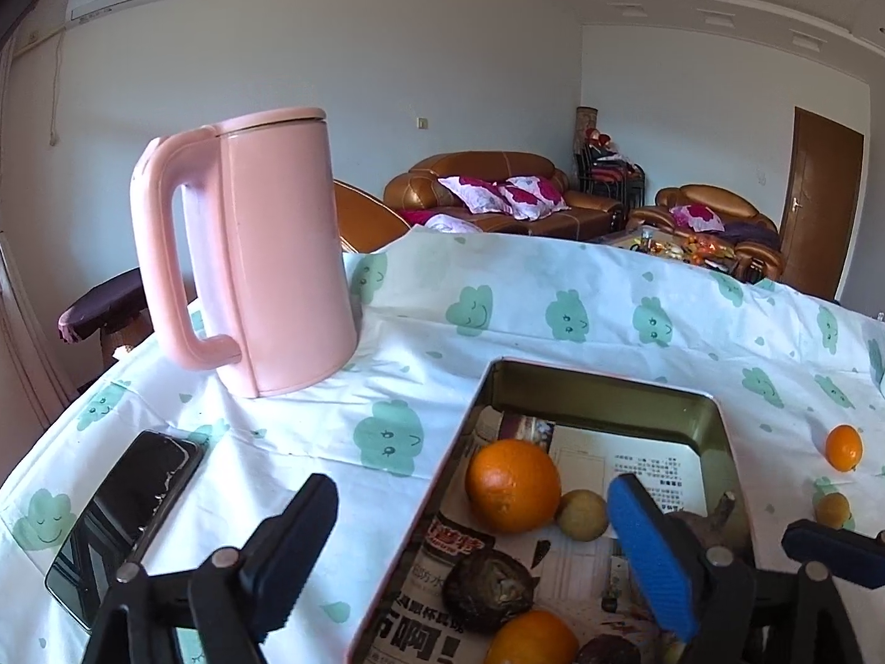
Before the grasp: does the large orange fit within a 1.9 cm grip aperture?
no

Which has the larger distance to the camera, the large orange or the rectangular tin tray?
rectangular tin tray

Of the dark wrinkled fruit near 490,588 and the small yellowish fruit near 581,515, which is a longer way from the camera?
small yellowish fruit

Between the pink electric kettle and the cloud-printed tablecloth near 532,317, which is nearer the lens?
pink electric kettle

